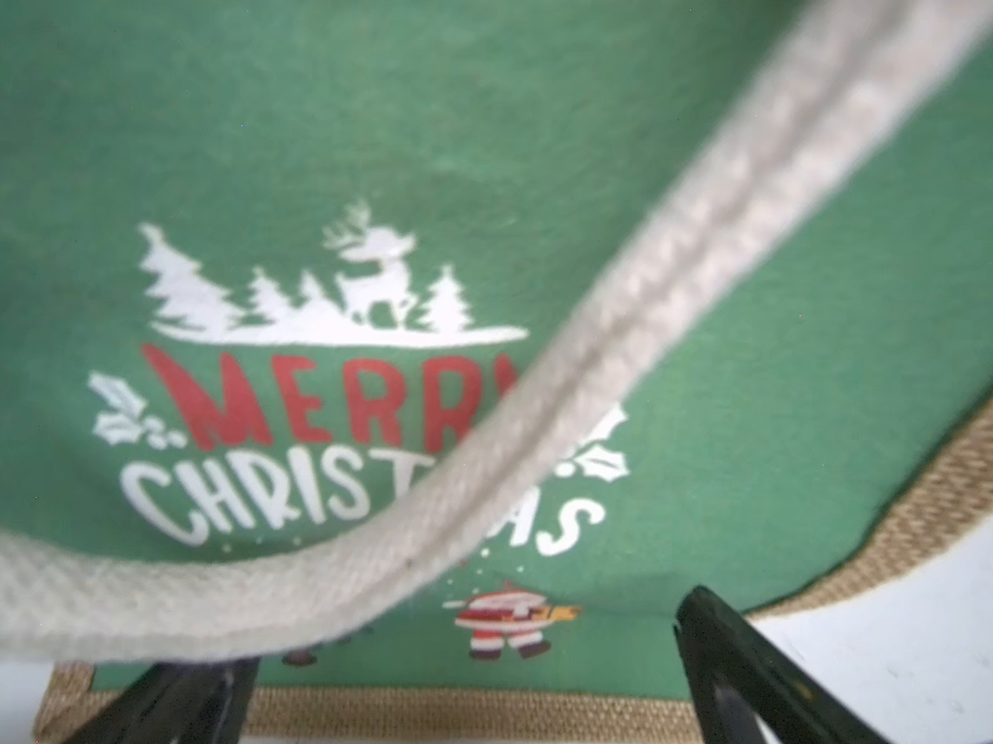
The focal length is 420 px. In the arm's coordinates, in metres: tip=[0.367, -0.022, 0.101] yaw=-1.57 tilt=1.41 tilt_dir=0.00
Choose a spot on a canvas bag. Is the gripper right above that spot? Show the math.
Canvas bag: at (326, 163)
Where the gripper would land: (471, 733)
Offset right in the picture ≈ -0.016 m
Offset up in the picture ≈ 0.006 m
Picture right, in the arm's axes = (cos(yaw), sin(yaw)) = (cos(-1.57), sin(-1.57)) = (0.001, -1.000)
Picture up, in the arm's axes = (-sin(yaw), cos(yaw)) = (1.000, 0.001)
Move = offset right × picture right + offset up × picture up = -0.016 × (0.001, -1.000) + 0.006 × (1.000, 0.001) = (0.006, 0.016) m
New position = tip + move = (0.367, -0.022) + (0.006, 0.016) = (0.373, -0.006) m
Distance to move = √(0.006² + 0.016²) = 0.017 m
Lined up (within 0.02 m)? 0.017 < 0.02, so yes
